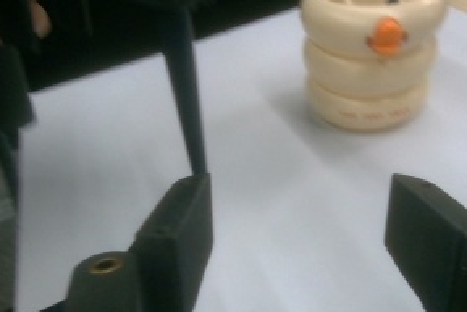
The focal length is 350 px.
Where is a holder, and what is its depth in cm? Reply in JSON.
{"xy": [374, 54], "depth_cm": 23.4}
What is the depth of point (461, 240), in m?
0.069
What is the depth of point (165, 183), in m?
0.277
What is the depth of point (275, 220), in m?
0.241
